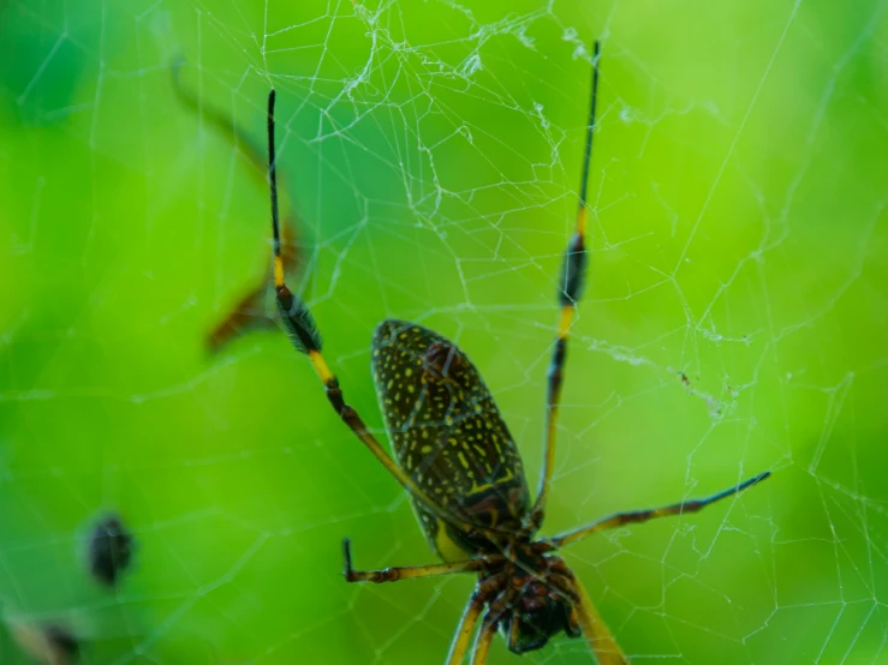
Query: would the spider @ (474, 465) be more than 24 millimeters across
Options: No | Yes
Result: Yes
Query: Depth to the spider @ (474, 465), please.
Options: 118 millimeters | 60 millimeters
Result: 118 millimeters
